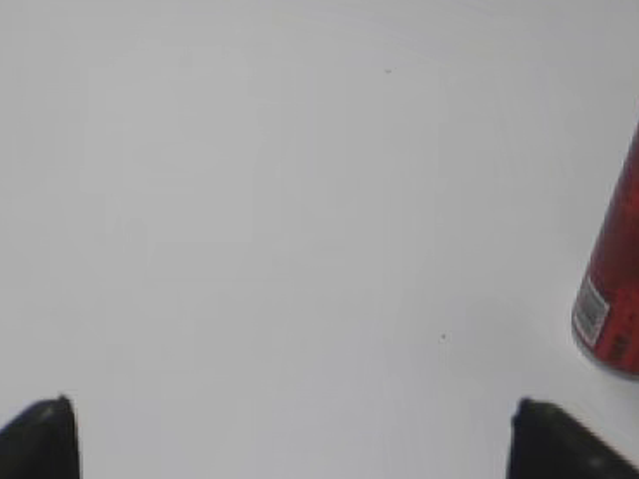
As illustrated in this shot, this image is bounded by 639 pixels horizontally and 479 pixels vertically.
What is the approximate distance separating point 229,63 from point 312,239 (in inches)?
6.45

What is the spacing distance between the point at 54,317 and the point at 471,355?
0.657 ft

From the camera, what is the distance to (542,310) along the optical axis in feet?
1.380

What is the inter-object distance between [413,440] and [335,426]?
0.034m

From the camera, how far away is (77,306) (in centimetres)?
41.3

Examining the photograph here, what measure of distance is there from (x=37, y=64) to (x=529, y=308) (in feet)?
1.130

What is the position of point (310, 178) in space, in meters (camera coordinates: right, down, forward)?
(-0.005, -0.034, 0.479)

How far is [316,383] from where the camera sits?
389mm

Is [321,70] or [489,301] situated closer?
[489,301]

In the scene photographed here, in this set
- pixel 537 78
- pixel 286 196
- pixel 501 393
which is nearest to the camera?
pixel 501 393

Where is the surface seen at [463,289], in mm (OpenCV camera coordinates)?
(71, 25, 428)

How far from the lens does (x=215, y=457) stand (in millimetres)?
362

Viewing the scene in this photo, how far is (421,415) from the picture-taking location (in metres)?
0.380

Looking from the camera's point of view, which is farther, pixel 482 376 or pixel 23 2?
pixel 23 2

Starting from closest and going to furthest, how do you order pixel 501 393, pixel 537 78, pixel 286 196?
pixel 501 393 → pixel 286 196 → pixel 537 78

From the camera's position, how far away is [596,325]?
39.1cm

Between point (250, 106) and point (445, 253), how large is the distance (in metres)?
0.160

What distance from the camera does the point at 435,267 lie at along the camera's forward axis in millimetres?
438

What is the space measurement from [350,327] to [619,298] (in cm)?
12.0

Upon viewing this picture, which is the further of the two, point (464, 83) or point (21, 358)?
point (464, 83)

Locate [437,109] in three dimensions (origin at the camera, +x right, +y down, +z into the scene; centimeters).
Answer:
(7.1, -7.9, 52.2)

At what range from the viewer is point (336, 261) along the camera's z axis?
43.8 cm

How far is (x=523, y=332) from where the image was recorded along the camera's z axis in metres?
0.411
